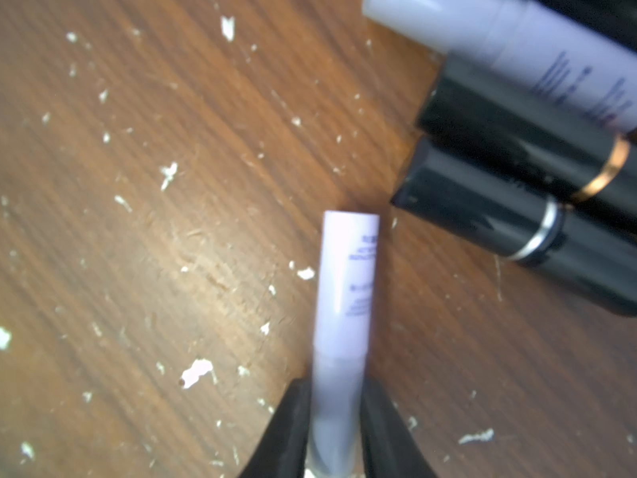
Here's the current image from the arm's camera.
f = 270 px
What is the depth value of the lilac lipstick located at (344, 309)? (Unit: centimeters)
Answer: 8.4 centimeters
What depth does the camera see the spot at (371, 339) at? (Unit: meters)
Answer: 0.099 meters
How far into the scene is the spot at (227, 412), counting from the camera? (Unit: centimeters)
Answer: 10.5 centimeters
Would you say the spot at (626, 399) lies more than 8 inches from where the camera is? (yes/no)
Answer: no
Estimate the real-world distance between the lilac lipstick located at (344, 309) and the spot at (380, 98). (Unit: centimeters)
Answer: 6.8 centimeters
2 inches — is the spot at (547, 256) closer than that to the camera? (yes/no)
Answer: no
